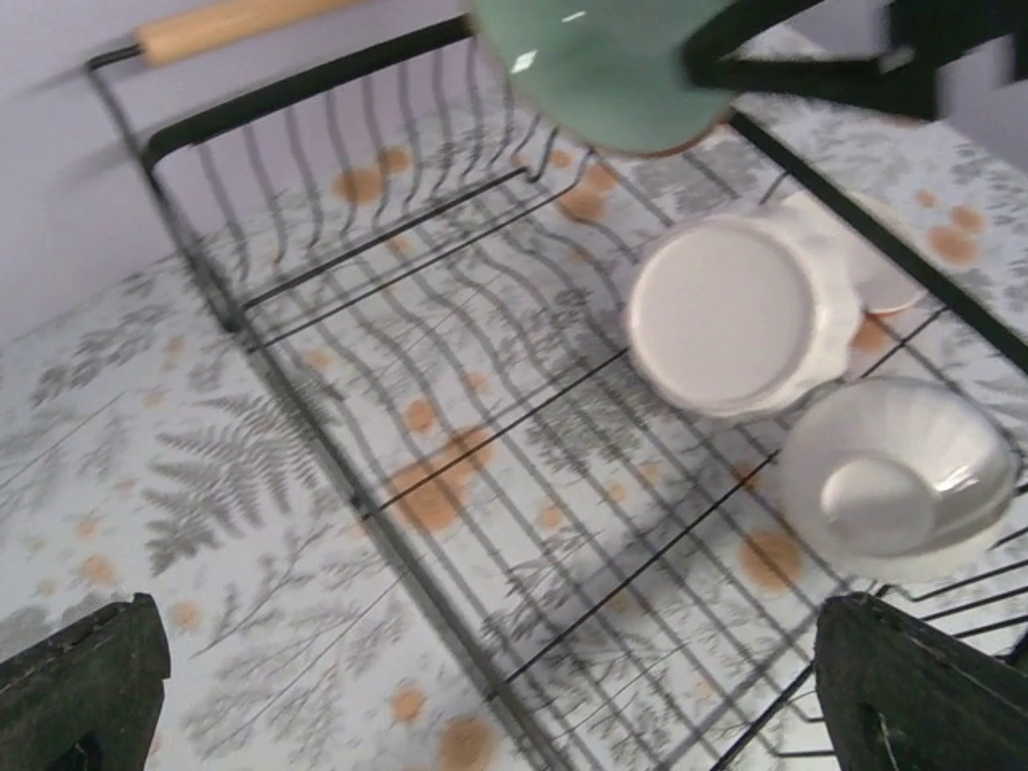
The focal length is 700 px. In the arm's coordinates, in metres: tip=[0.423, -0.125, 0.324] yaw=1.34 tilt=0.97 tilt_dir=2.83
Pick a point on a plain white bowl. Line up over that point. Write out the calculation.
Plain white bowl: pixel (898, 465)
Going straight down, the gripper lands at: (420, 751)
Offset right in the picture ≈ 0.232 m
Offset up in the picture ≈ 0.121 m
Picture right, in the arm's axes = (cos(yaw), sin(yaw)) = (cos(1.34), sin(1.34)) = (0.229, 0.973)
Picture up, in the arm's axes = (-sin(yaw), cos(yaw)) = (-0.973, 0.229)
Move = offset right × picture right + offset up × picture up = 0.232 × (0.229, 0.973) + 0.121 × (-0.973, 0.229) = (-0.065, 0.253) m
Goal = tip + move = (0.423, -0.125) + (-0.065, 0.253) = (0.358, 0.128) m
Length of the move = √((-0.065)² + 0.253²) = 0.261 m
Lined up before the move (within 0.02 m)? 0.261 ≥ 0.02, so no
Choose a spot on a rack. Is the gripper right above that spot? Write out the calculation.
Rack: pixel (412, 277)
Going straight down, the gripper lands at: (420, 751)
Offset right in the picture ≈ -0.017 m
Offset up in the picture ≈ 0.312 m
Picture right, in the arm's axes = (cos(yaw), sin(yaw)) = (cos(1.34), sin(1.34)) = (0.229, 0.973)
Picture up, in the arm's axes = (-sin(yaw), cos(yaw)) = (-0.973, 0.229)
Move = offset right × picture right + offset up × picture up = -0.017 × (0.229, 0.973) + 0.312 × (-0.973, 0.229) = (-0.307, 0.055) m
Goal = tip + move = (0.423, -0.125) + (-0.307, 0.055) = (0.116, -0.070) m
Length of the move = √((-0.307)² + 0.055²) = 0.312 m
Lined up (within 0.02 m)? 0.312 ≥ 0.02, so no
